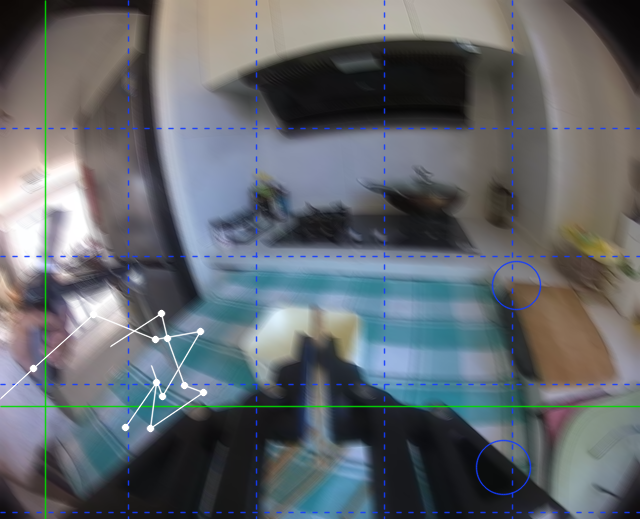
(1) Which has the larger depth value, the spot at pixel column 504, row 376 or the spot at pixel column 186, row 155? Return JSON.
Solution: {"value": "spot at pixel column 186, row 155"}
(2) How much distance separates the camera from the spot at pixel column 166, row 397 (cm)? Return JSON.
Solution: {"value_cm": 38.8}
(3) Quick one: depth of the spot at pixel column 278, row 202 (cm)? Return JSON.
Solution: {"value_cm": 121.4}
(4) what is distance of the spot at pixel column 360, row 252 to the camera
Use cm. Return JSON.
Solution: {"value_cm": 74.1}
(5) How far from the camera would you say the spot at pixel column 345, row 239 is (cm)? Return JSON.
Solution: {"value_cm": 84.9}
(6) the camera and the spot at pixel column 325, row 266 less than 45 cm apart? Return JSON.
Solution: {"value": false}
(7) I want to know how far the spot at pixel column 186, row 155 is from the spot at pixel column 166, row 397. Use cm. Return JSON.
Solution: {"value_cm": 82.4}
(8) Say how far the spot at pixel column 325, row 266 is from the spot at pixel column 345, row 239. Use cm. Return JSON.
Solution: {"value_cm": 15.8}
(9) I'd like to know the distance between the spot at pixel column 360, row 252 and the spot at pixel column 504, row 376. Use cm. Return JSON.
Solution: {"value_cm": 53.2}
